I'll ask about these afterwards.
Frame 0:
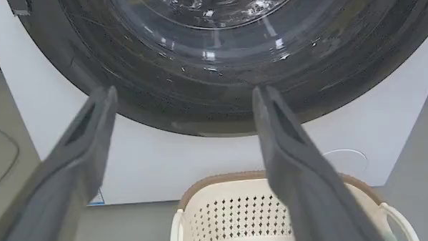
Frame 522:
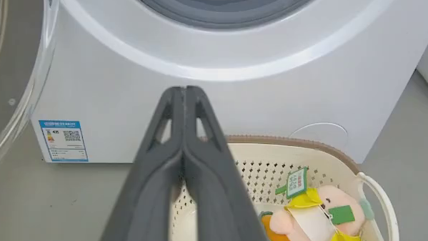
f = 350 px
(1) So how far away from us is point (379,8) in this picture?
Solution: 466 mm
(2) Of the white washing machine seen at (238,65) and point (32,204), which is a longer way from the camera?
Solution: Point (32,204)
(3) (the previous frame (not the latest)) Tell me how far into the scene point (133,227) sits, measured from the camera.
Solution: 656 mm
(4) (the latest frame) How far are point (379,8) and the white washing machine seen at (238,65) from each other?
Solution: 208 mm
